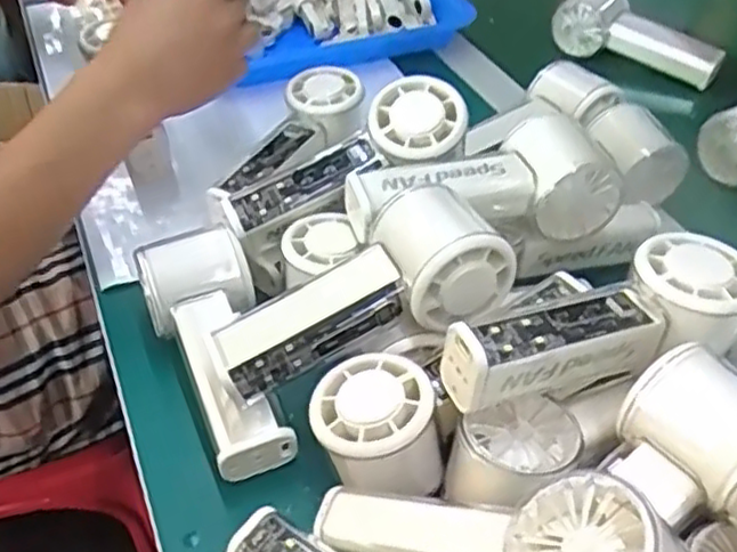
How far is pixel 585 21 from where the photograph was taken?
0.657 meters

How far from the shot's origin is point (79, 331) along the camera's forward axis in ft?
2.030

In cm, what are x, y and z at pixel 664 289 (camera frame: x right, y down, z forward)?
(13.6, 0.6, 36.2)

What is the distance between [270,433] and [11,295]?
0.934ft

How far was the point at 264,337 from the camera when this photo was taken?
39.1cm

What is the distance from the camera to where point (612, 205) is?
44.9 cm

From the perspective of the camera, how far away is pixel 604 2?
25.81 inches

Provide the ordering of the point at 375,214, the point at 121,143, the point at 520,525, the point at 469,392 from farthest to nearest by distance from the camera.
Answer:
the point at 121,143
the point at 375,214
the point at 469,392
the point at 520,525

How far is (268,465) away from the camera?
390mm

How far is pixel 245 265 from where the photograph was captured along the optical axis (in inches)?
18.00

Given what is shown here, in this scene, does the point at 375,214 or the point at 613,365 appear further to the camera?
the point at 375,214

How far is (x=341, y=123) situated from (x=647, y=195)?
215mm

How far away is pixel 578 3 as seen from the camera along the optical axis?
0.653 m

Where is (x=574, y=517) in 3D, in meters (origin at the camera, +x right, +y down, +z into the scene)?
(0.070, 0.083, 0.269)

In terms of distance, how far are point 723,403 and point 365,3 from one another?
49.9 cm

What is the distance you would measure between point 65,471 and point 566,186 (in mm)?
531

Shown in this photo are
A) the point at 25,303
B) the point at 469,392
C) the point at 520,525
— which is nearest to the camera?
the point at 520,525

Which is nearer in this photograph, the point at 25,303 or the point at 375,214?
the point at 375,214

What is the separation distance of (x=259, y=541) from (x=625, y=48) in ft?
1.791

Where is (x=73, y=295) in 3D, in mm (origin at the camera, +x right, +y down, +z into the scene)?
(-217, 15, 580)

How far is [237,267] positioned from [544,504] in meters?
0.240

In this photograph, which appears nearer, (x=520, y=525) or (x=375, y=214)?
(x=520, y=525)

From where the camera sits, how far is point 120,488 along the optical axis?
0.775 m
